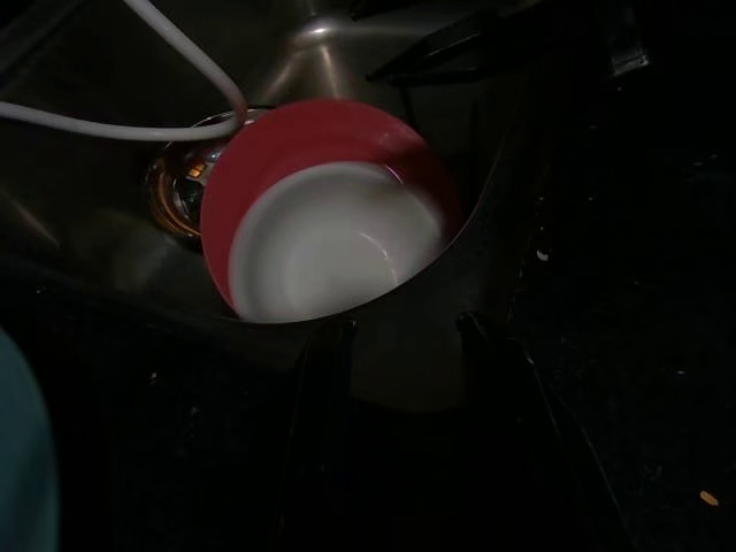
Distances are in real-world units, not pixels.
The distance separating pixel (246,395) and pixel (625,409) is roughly 0.09 meters.
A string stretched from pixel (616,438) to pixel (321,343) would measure 0.07 meters.
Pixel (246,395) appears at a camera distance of 0.13 meters.
